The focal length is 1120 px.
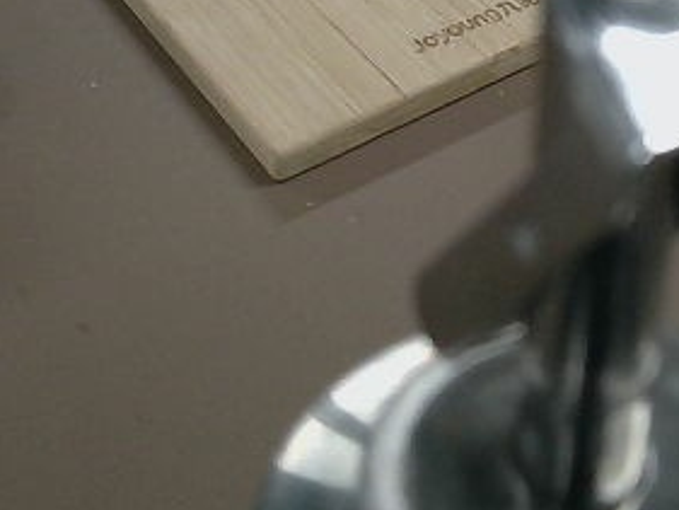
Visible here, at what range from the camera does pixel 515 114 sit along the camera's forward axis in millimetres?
483

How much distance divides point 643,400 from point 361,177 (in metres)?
0.316

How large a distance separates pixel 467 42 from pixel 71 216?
0.184m

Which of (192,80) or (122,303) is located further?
(192,80)

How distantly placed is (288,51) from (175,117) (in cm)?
5.6

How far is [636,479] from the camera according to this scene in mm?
154

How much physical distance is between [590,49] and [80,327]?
0.328 meters

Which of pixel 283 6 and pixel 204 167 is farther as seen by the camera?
pixel 283 6

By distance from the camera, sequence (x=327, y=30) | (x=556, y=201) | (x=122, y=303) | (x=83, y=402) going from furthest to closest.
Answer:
1. (x=327, y=30)
2. (x=122, y=303)
3. (x=83, y=402)
4. (x=556, y=201)

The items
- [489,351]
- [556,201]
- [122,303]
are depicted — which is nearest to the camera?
[556,201]

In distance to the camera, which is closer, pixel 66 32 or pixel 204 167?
pixel 204 167

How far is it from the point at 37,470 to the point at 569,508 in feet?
0.859

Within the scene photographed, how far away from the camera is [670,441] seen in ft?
0.530

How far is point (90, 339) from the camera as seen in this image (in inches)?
16.16

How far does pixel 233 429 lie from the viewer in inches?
15.22

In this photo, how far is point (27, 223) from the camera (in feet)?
1.461

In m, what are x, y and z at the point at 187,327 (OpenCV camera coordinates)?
(-0.055, 0.026, 0.413)

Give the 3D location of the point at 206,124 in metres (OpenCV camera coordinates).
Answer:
(-0.057, -0.056, 0.480)

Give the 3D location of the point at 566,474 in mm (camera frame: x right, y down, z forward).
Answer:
(31, 30, 151)

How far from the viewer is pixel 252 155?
46.7cm

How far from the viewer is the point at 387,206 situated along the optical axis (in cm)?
44.9

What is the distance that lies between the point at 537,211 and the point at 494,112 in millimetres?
362

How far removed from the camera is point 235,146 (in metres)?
0.472
